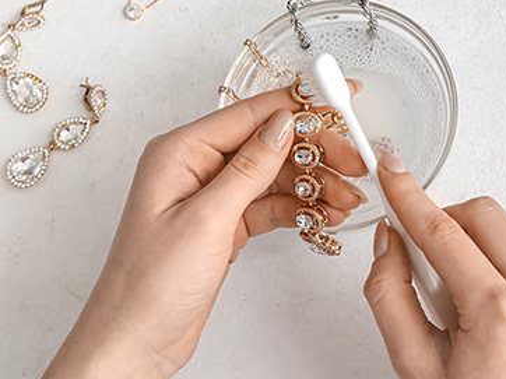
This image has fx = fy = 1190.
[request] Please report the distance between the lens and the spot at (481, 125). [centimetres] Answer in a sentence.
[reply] The camera's distance to the spot at (481, 125) comes out to 54.9 cm.
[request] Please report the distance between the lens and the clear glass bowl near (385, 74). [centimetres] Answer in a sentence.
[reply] The camera's distance to the clear glass bowl near (385, 74) comes out to 54.6 cm.
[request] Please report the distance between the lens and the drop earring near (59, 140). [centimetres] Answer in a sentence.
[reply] The camera's distance to the drop earring near (59, 140) comes out to 56.0 cm.
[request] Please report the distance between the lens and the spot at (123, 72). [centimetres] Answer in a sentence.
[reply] The camera's distance to the spot at (123, 72) comes out to 56.9 cm.
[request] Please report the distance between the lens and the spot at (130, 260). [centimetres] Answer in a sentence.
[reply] The camera's distance to the spot at (130, 260) comes out to 48.1 cm.
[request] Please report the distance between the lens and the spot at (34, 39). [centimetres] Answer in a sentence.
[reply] The camera's distance to the spot at (34, 39) comes out to 57.7 cm.
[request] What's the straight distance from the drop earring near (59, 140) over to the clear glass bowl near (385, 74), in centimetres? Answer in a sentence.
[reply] The drop earring near (59, 140) and the clear glass bowl near (385, 74) are 15.6 cm apart.
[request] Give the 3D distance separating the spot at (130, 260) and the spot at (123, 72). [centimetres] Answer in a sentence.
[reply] Taking depth into account, the spot at (130, 260) and the spot at (123, 72) are 11.8 cm apart.
